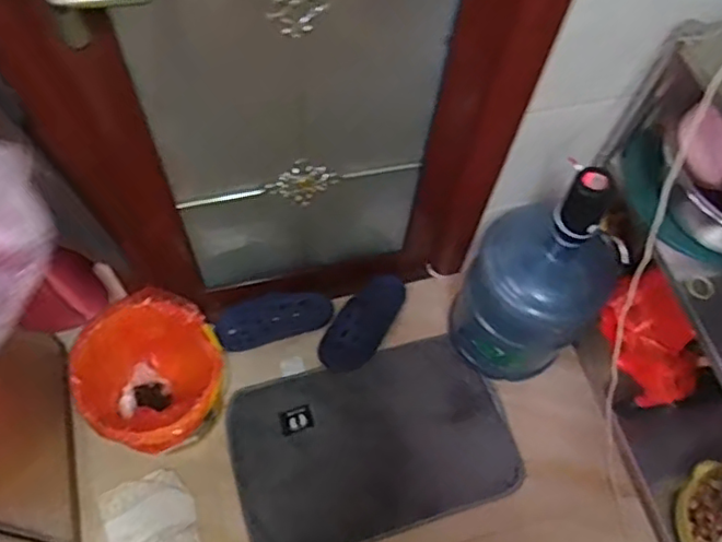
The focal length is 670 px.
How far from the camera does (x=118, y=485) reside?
1.402 meters

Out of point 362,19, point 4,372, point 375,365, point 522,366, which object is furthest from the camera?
point 375,365

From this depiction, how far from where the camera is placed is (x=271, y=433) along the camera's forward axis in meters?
1.421

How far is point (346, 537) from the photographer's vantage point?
135.4cm

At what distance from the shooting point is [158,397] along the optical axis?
1.411 metres

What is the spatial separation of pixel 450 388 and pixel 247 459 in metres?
0.471

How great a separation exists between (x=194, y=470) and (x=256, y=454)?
0.430 feet

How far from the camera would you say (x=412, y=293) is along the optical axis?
159.8cm

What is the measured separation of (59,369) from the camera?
52.57 inches

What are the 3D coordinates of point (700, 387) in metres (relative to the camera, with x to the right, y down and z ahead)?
(0.657, 0.225, 1.286)

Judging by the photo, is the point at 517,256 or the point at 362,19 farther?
the point at 517,256

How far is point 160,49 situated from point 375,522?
3.932ft

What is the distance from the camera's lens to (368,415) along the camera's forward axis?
4.830 feet

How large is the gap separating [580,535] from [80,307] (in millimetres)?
1057

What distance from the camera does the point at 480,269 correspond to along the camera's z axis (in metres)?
1.274

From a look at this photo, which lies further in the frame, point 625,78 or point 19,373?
point 19,373

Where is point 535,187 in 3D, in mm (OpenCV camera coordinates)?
(353, -169, 1347)

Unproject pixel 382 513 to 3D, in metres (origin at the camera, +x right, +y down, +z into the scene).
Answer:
(0.045, 0.506, 1.388)

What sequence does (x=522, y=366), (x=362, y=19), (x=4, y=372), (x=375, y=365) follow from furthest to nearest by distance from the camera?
(x=375, y=365) > (x=522, y=366) > (x=4, y=372) > (x=362, y=19)

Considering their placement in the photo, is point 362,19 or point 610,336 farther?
point 610,336

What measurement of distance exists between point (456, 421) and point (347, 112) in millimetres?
733

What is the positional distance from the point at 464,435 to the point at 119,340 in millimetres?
751

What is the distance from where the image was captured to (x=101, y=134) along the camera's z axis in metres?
1.032
